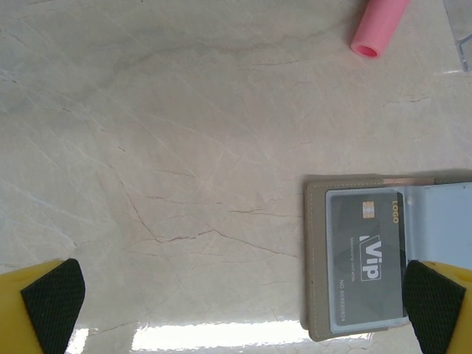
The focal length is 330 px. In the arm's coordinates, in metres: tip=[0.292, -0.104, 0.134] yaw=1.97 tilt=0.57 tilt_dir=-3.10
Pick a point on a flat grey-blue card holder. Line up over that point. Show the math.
Flat grey-blue card holder: pixel (454, 229)
Going straight down, the gripper lands at: (201, 224)
Error right in the image ~ 0.174 m
Error up in the image ~ -0.008 m
Image right, in the arm's axes = (cos(yaw), sin(yaw)) = (cos(1.97), sin(1.97)) = (-0.389, 0.921)
Image up, in the arm's axes = (-sin(yaw), cos(yaw)) = (-0.921, -0.389)
Move = error right * image right + error up * image up = 0.174 * (-0.389, 0.921) + (-0.008) * (-0.921, -0.389) = (-0.060, 0.163) m
Target = tip + move = (0.292, -0.104) + (-0.060, 0.163) = (0.232, 0.059) m
Distance to move = sqrt((-0.060)**2 + 0.163**2) = 0.174 m
Lined up before moving (within 0.02 m)? 0.174 >= 0.02, so no
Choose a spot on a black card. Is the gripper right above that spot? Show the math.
Black card: pixel (369, 258)
Going straight down, the gripper lands at: (201, 224)
Error right in the image ~ 0.111 m
Error up in the image ~ -0.026 m
Image right, in the arm's axes = (cos(yaw), sin(yaw)) = (cos(1.97), sin(1.97)) = (-0.389, 0.921)
Image up, in the arm's axes = (-sin(yaw), cos(yaw)) = (-0.921, -0.389)
Move = error right * image right + error up * image up = 0.111 * (-0.389, 0.921) + (-0.026) * (-0.921, -0.389) = (-0.019, 0.112) m
Target = tip + move = (0.292, -0.104) + (-0.019, 0.112) = (0.273, 0.008) m
Distance to move = sqrt((-0.019)**2 + 0.112**2) = 0.114 m
Lined up (within 0.02 m)? 0.114 >= 0.02, so no
